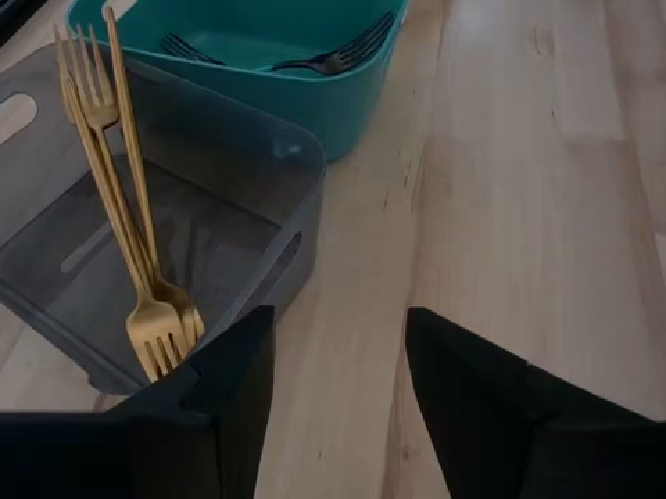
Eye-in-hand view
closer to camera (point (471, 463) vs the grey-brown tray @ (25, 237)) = point (471, 463)
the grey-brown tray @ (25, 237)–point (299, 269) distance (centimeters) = 17.7
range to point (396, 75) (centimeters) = 35.3
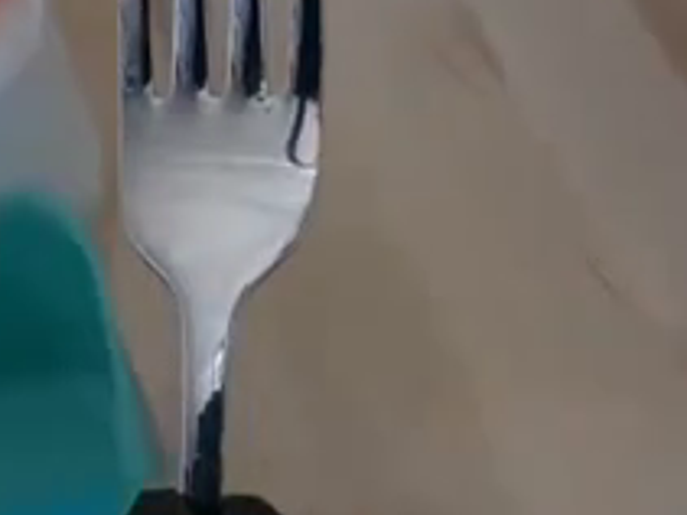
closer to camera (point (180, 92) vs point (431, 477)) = point (180, 92)
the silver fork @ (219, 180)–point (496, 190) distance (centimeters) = 21.8
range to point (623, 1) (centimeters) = 34.9
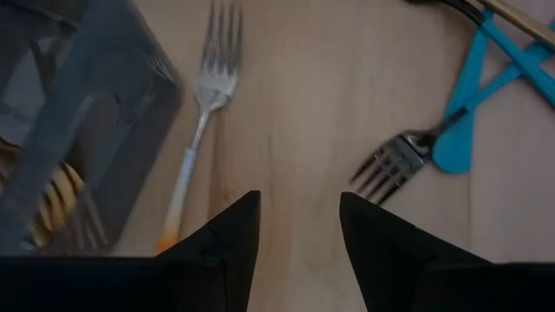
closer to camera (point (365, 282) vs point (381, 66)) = point (365, 282)
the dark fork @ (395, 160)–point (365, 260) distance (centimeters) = 7.7
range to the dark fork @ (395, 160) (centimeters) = 14.6
